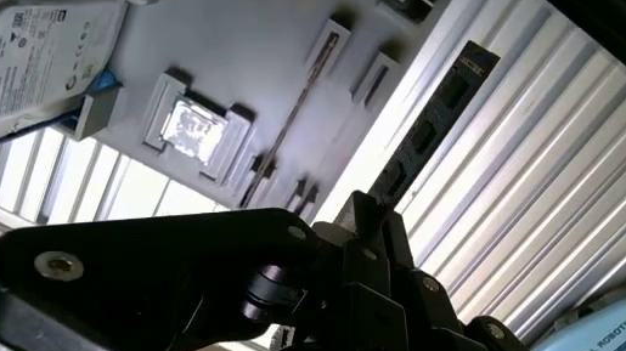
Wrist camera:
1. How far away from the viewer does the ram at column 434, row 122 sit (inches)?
About 5.6in from the camera.
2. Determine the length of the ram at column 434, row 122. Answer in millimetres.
It measures roughly 53mm.
